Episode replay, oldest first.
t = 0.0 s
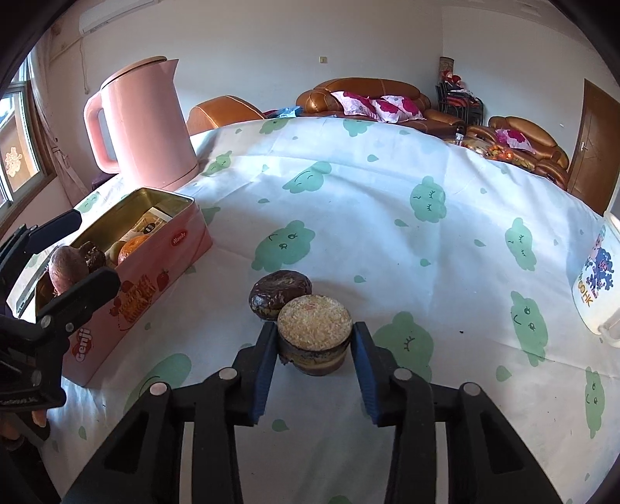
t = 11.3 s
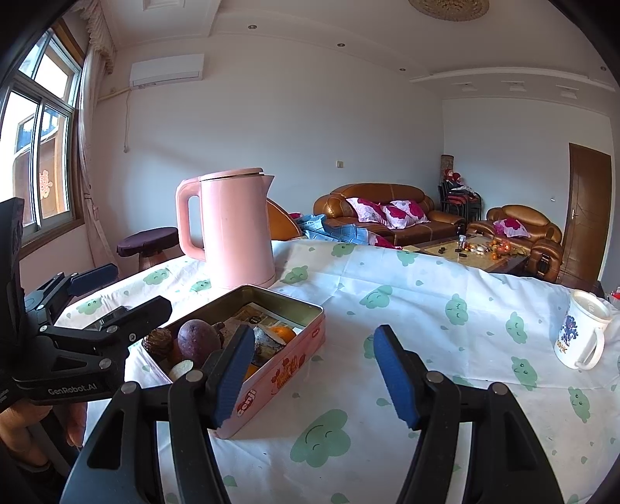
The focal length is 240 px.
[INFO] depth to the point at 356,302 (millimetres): 399
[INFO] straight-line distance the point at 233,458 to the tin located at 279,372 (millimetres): 103
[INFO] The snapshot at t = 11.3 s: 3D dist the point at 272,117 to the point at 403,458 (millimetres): 2861
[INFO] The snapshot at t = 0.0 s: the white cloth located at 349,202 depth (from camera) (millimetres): 239
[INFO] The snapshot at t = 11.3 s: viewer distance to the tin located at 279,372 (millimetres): 225
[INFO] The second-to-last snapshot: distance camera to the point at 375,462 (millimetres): 86
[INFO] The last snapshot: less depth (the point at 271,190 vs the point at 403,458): point at 403,458
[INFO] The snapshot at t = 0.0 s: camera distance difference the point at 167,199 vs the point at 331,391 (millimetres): 85
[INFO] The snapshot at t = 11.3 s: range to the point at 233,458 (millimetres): 147
